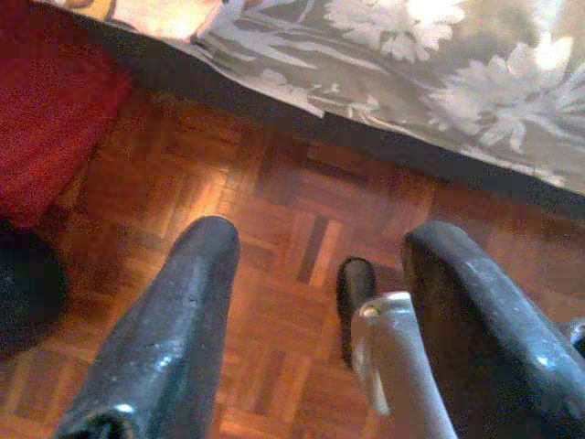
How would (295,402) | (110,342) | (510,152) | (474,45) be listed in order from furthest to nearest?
(295,402) → (510,152) → (474,45) → (110,342)

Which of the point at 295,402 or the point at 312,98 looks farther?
the point at 295,402

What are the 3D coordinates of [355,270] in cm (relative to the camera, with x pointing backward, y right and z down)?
(-64.1, 11.0, 8.9)

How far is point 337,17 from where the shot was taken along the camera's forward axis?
32.5cm

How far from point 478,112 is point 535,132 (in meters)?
0.071

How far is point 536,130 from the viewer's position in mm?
400

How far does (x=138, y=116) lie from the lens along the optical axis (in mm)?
674

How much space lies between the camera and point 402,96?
0.408m

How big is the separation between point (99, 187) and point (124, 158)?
0.228ft

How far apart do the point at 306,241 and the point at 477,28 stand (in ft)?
1.429

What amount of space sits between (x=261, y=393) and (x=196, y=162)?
1.419ft

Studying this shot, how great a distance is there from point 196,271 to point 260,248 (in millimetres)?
599

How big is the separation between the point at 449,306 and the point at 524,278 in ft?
2.401

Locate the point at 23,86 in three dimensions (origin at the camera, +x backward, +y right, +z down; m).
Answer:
(-0.470, -0.341, -0.169)

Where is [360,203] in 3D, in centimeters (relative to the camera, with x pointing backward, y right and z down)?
(-67.6, 12.6, -2.8)

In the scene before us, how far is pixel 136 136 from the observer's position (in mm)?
672

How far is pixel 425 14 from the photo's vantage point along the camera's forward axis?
0.303m

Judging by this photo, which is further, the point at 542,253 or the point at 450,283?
the point at 542,253

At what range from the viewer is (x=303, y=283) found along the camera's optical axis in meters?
0.666

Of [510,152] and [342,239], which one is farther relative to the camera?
[342,239]

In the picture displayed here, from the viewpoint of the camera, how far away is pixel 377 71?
38.0 cm

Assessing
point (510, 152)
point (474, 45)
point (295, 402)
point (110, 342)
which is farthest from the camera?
point (295, 402)

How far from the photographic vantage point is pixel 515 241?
0.684 m
